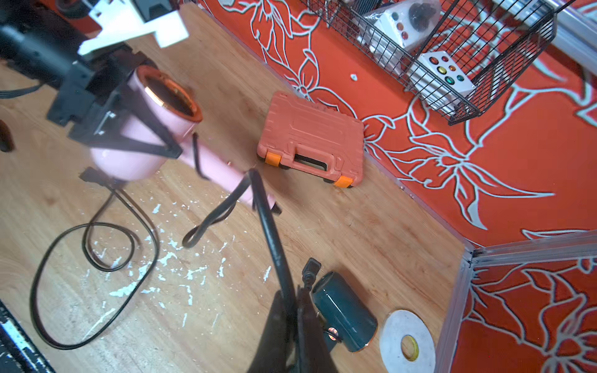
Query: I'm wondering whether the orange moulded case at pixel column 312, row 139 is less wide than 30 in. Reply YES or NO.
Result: YES
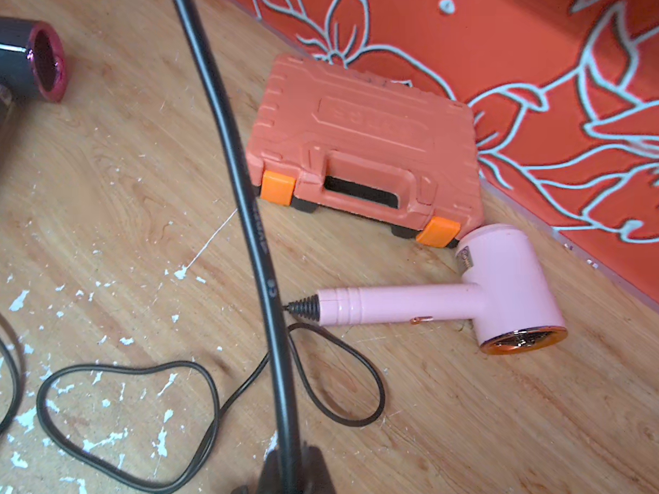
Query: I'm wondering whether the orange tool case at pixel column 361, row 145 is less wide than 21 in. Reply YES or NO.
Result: YES
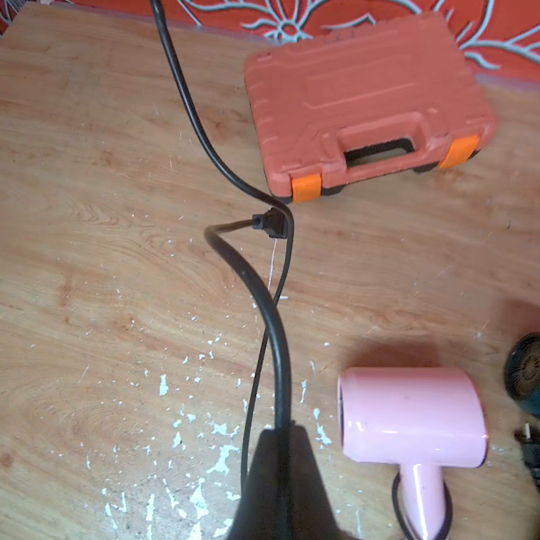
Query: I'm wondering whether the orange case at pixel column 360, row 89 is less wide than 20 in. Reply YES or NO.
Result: YES
